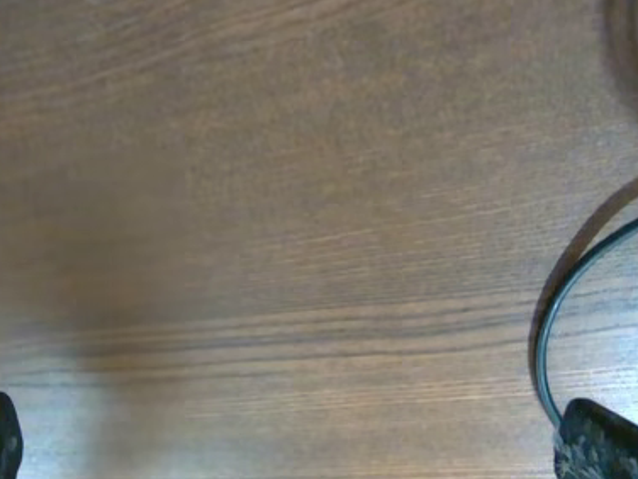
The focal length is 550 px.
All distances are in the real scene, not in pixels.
distance point (x=55, y=259) to point (x=408, y=124): 0.22 m.
range to point (x=65, y=231): 0.32 m.
3D distance between point (x=65, y=231) and point (x=335, y=185): 0.17 m.
true distance point (x=462, y=315) to point (x=29, y=467): 0.31 m.
nearest pick (point (x=335, y=185), point (x=55, y=259)): Point (x=335, y=185).
farther from viewpoint point (x=335, y=433) vs point (x=29, y=467): Point (x=29, y=467).
point (x=462, y=315) range from camera: 0.28 m.
